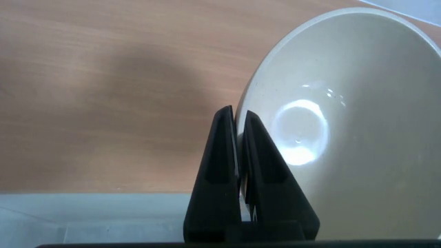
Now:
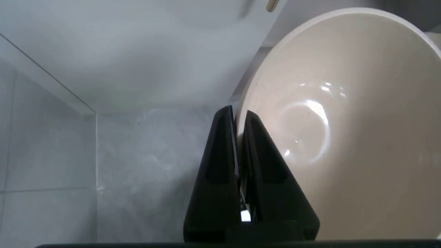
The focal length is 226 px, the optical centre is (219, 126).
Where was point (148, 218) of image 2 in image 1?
out of view
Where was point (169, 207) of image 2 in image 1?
out of view
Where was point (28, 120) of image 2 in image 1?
out of view
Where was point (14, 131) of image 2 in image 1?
out of view
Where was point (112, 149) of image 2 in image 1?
out of view
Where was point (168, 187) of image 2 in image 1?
out of view
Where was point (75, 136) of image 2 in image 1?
out of view
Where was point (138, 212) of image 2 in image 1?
out of view
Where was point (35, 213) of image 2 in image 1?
out of view
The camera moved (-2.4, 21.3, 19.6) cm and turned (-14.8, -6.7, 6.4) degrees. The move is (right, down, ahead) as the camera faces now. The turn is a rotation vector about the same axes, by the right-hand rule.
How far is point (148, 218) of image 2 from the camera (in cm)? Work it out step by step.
Match in image 1: out of view, so can't triangulate
Depth by eye ≈ 70.0 cm
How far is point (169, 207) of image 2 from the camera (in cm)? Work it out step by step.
Match in image 1: out of view, so can't triangulate
Depth by eye ≈ 72.0 cm
